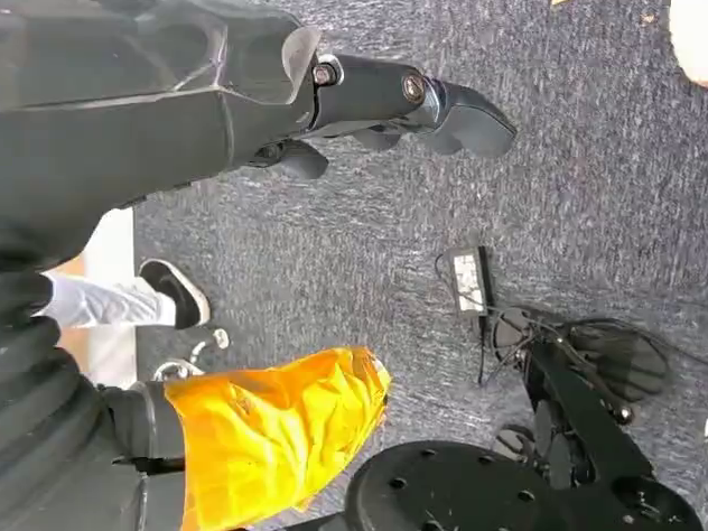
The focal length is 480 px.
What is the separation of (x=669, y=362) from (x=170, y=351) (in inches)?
45.36

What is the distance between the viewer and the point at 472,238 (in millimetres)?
758

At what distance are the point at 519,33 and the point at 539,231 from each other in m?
0.29

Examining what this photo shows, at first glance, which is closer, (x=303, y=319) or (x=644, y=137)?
(x=644, y=137)

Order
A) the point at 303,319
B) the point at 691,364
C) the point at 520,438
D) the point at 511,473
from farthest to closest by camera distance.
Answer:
the point at 303,319 → the point at 520,438 → the point at 691,364 → the point at 511,473

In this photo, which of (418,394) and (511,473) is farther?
(418,394)

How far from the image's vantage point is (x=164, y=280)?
1.21 m

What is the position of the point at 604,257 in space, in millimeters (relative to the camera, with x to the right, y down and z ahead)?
(346, -12, 638)

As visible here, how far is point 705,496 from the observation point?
0.60m

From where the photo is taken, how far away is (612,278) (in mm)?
635

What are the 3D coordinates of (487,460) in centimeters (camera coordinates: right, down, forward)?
(7.7, 11.2, 26.9)

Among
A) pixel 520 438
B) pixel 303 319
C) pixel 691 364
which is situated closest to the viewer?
pixel 691 364

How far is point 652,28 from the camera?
22.53 inches

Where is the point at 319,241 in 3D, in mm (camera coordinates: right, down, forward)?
(-66, -47, 958)

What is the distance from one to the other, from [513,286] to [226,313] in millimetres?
710

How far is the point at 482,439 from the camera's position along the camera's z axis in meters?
0.80

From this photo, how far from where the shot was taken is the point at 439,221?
790 mm

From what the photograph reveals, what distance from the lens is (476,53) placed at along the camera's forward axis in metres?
0.71

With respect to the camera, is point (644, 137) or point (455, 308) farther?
point (455, 308)

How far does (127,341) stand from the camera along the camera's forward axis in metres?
1.40

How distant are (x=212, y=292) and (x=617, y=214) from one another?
0.91 meters

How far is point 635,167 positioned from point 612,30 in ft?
0.59

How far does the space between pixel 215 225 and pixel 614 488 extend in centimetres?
99.7
